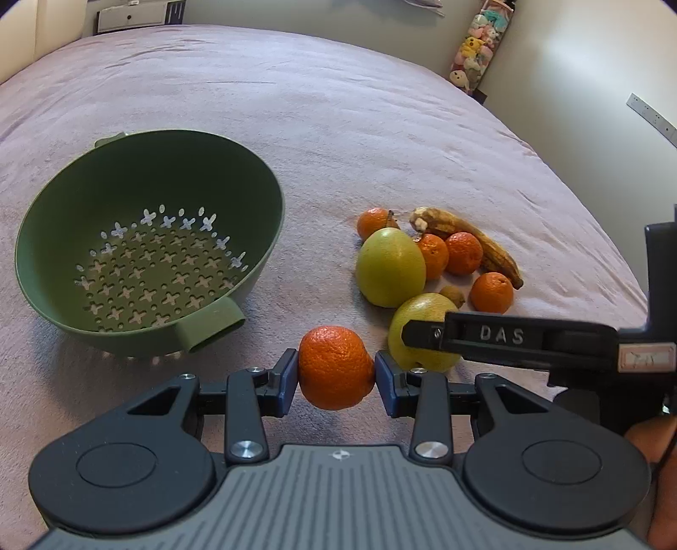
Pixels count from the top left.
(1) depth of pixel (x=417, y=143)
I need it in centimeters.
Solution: I'd estimate 54.2 centimeters.
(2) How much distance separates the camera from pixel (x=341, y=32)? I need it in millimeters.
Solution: Maybe 1724 millimeters.
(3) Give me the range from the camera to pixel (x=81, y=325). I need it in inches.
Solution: Roughly 6.8 inches from the viewpoint.
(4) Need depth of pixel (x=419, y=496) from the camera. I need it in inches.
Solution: It's about 1.8 inches away.
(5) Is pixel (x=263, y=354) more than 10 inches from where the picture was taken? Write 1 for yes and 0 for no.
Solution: 0
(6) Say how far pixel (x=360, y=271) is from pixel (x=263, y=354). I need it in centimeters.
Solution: Best guess: 10.6 centimeters.
